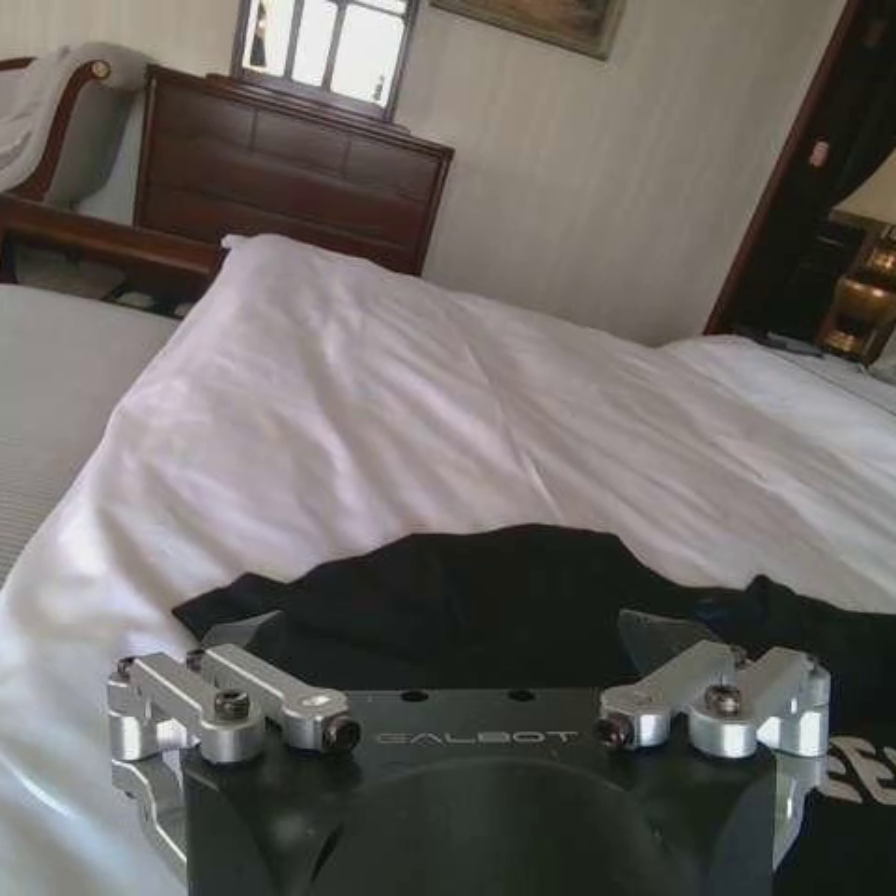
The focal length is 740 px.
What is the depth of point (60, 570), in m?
0.469
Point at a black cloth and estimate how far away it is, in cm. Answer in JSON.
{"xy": [512, 607], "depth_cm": 52.8}
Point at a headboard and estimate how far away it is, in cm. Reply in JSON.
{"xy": [247, 159], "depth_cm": 279.7}
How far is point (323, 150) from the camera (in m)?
2.809
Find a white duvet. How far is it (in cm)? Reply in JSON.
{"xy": [338, 406], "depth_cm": 80.0}
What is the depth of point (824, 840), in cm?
40.6
